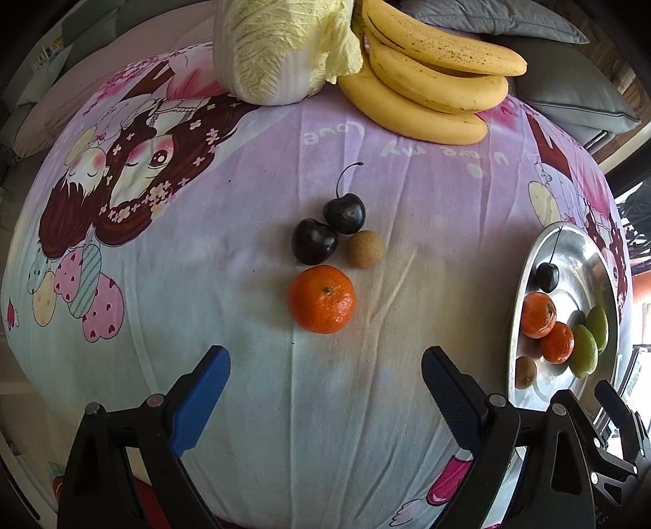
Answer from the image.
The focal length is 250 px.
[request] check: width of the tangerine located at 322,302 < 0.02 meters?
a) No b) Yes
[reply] a
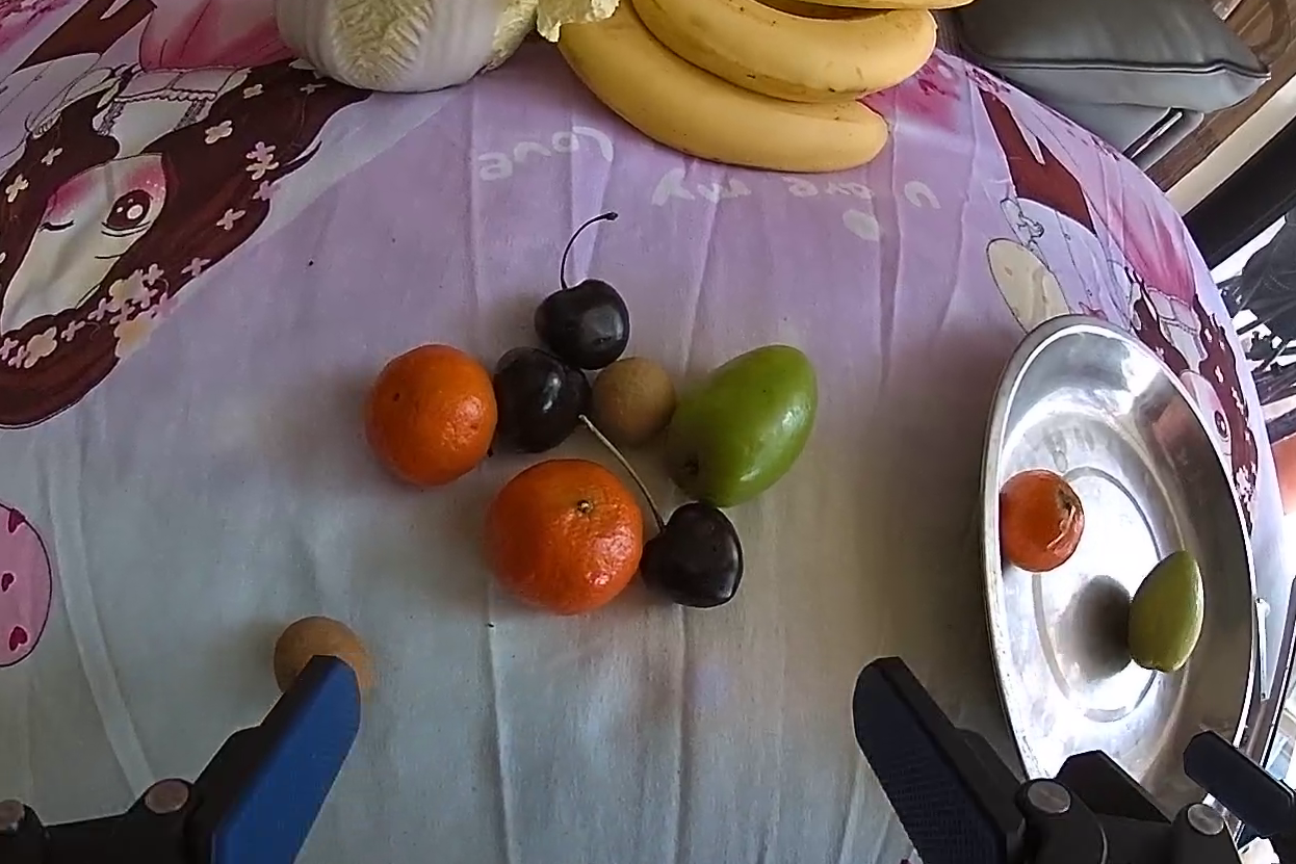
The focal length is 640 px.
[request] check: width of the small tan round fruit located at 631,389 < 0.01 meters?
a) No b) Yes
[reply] a
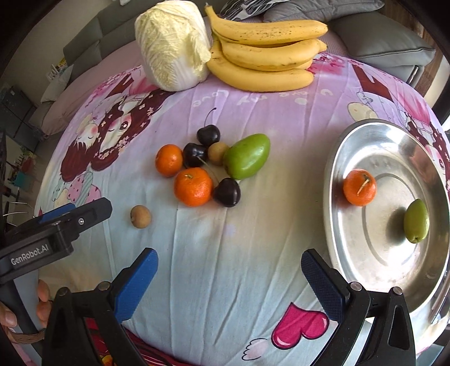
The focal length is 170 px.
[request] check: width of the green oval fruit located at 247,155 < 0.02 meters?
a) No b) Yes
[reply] a
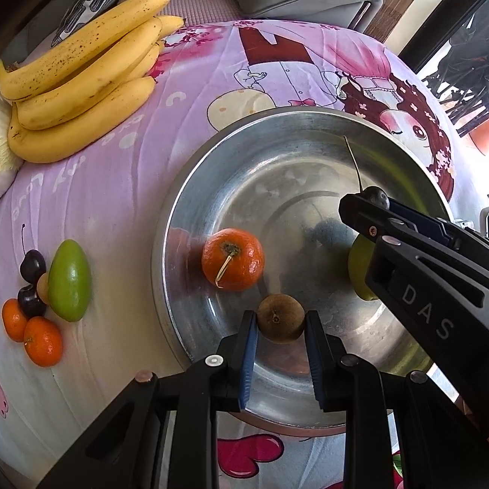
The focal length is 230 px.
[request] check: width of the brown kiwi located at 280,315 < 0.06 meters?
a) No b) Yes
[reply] b
